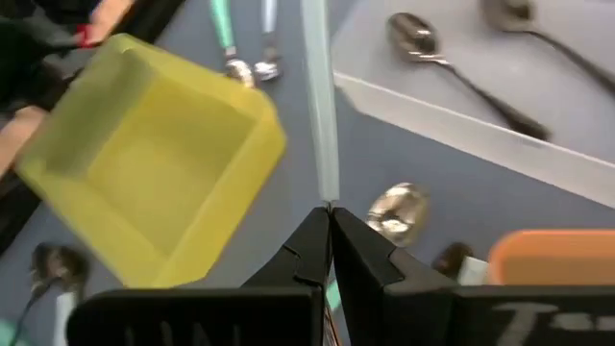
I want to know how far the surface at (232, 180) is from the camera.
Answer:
~0.254 m
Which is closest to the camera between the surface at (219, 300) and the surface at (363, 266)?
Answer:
the surface at (219, 300)
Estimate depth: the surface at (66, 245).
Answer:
~0.365 m
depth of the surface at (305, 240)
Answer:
~0.079 m
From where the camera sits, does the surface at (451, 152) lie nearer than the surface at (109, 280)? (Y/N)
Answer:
Y
